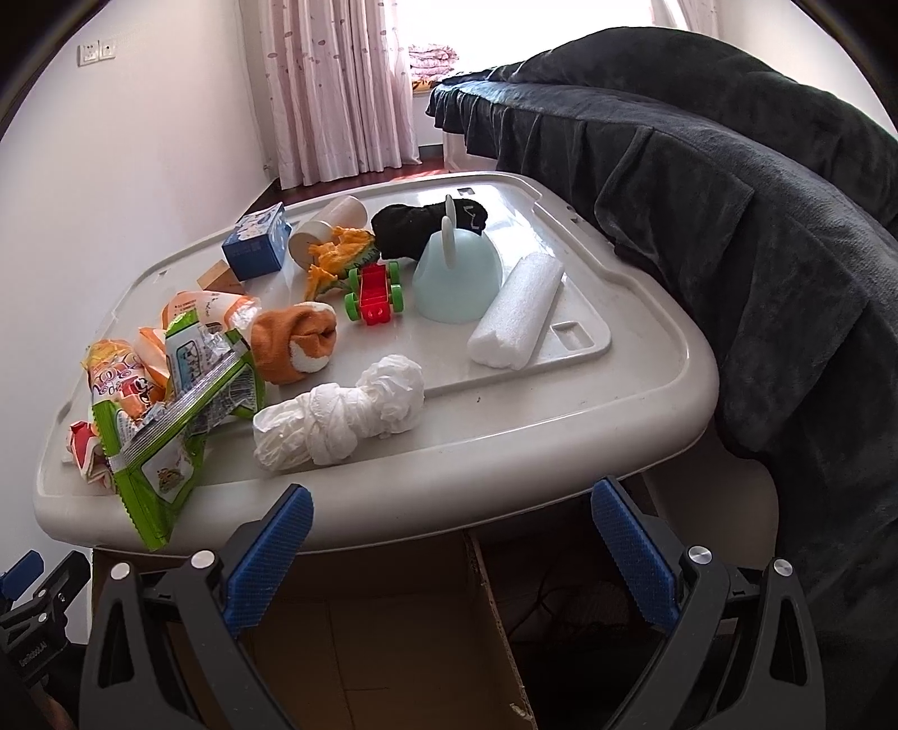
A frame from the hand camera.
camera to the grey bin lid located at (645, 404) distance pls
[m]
0.169 m
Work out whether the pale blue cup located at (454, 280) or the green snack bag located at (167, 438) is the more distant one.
the pale blue cup
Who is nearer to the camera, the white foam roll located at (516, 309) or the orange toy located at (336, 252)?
the white foam roll
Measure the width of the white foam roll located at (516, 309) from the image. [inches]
1.4 in
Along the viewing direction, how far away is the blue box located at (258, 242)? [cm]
27.2 cm
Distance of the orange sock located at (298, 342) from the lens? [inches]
6.8 in
